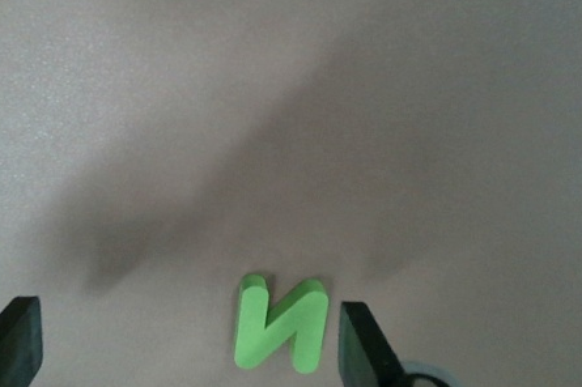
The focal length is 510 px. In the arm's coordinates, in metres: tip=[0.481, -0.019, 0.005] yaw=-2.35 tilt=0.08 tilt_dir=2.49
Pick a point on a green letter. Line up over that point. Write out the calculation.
Green letter: at (298, 317)
Going straight down, the gripper lands at: (192, 305)
Error right in the picture ≈ 0.037 m
Error up in the picture ≈ -0.002 m
Picture right, in the arm's axes = (cos(yaw), sin(yaw)) = (cos(-2.35), sin(-2.35)) = (-0.703, -0.711)
Picture up, in the arm's axes = (-sin(yaw), cos(yaw)) = (0.711, -0.703)
Move = error right · picture right + error up · picture up = 0.037 · (-0.703, -0.711) + (-0.002) · (0.711, -0.703) = (-0.027, -0.025) m
Goal = tip + move = (0.481, -0.019) + (-0.027, -0.025) = (0.454, -0.044) m
Length of the move = √((-0.027)² + (-0.025)²) = 0.037 m
Lined up before moving (within 0.02 m)? 0.037 ≥ 0.02, so no
